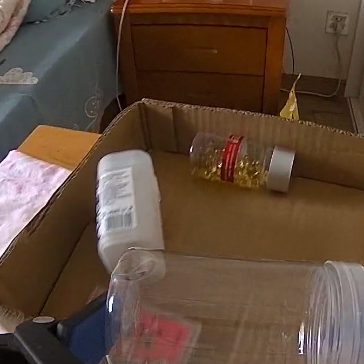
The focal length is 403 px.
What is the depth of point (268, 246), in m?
0.332
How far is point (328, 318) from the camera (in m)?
0.114
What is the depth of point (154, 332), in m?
0.111
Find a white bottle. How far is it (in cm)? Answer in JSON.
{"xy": [127, 198], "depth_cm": 27.0}
